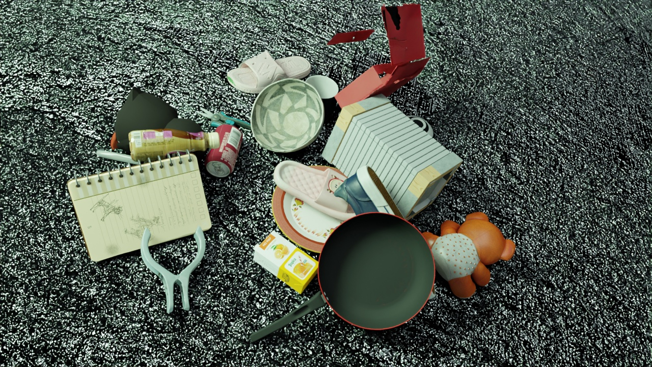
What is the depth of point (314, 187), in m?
0.974
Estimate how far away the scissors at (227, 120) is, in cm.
111.5
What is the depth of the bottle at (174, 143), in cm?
90.8
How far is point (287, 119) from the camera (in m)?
1.064
